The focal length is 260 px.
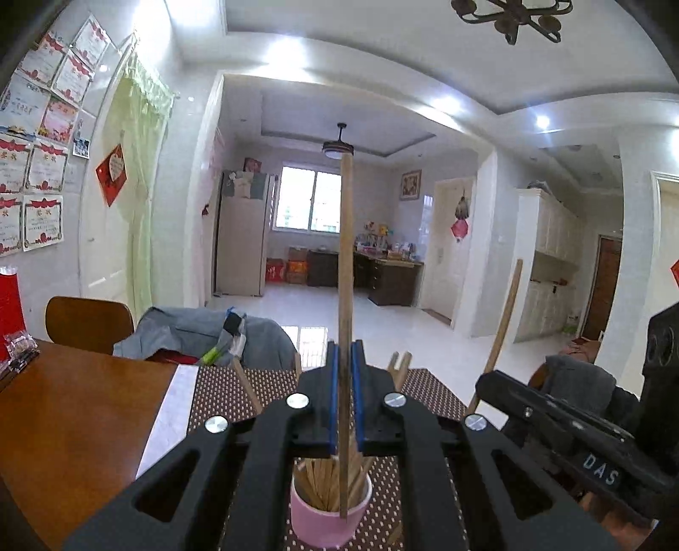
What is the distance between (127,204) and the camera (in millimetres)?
1310

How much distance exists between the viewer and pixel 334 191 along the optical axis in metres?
4.55

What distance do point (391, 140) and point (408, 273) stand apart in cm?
213.4

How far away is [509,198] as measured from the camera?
270.4 cm

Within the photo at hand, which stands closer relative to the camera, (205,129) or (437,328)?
(205,129)

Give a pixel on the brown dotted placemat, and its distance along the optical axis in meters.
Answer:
(238, 394), 0.468 meters

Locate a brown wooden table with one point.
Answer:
[72, 407]

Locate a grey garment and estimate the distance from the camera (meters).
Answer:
[187,331], 0.631 meters

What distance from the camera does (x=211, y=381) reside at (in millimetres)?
490

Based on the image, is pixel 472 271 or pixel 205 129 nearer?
pixel 205 129

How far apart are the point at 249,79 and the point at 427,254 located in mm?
3383

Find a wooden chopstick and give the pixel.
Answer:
(346, 263)

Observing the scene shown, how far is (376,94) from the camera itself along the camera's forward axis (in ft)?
6.68

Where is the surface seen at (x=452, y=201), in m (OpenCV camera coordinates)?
(1.598, -1.185, 3.400)

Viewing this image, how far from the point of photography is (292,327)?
2620 millimetres

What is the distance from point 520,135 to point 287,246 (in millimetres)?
3953

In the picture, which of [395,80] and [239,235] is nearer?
[395,80]

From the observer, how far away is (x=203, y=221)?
2404 millimetres

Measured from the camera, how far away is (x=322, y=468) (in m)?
0.22

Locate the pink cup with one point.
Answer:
[327,524]

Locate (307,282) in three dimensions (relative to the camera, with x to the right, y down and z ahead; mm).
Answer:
(-565, -13, 4358)

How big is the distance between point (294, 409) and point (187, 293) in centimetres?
226.1
